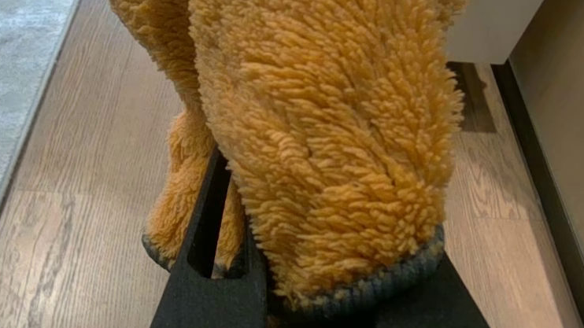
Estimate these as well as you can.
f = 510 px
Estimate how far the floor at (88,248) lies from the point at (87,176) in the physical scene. Approx. 5.2in.
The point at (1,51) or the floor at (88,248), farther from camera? The point at (1,51).
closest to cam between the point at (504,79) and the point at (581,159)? The point at (581,159).
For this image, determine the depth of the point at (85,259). Approx. 30.0in.
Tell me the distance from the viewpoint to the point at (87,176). Approx. 33.1in.
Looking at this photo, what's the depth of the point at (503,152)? Approx. 38.7in.
